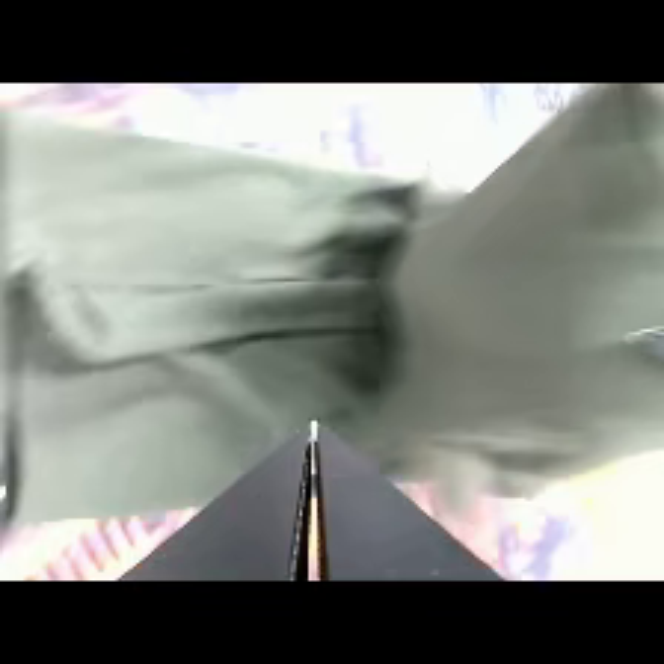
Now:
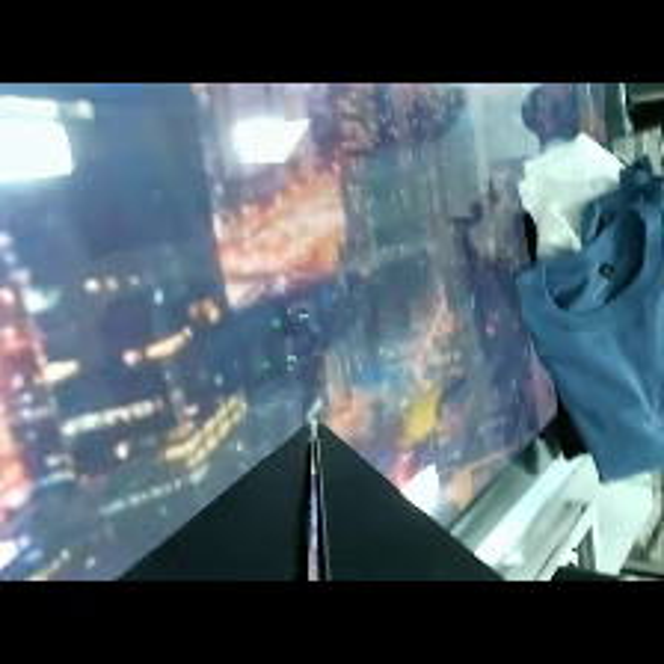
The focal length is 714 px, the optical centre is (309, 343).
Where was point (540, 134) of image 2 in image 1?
out of view
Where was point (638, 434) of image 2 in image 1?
out of view
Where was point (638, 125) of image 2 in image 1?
out of view
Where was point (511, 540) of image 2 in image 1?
out of view
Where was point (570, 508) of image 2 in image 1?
out of view
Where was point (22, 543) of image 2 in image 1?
out of view
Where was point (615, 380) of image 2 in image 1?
out of view
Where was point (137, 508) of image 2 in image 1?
out of view
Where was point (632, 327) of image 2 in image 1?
out of view
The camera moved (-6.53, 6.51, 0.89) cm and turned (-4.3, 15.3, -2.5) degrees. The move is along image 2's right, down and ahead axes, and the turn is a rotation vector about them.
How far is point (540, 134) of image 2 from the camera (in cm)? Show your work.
Match in image 1: out of view, so can't triangulate
Depth by eye ≈ 82.2 cm
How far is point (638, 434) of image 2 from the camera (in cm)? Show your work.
Match in image 1: out of view, so can't triangulate
Depth by eye ≈ 81.2 cm
